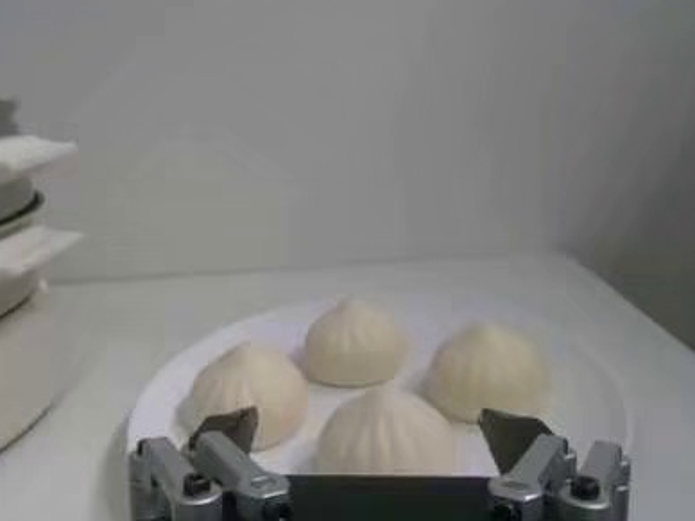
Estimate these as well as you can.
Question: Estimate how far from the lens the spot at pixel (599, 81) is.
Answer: 70.6 centimeters

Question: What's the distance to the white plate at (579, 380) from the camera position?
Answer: 42.3 centimeters

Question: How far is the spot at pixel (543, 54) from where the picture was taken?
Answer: 68.8 centimeters

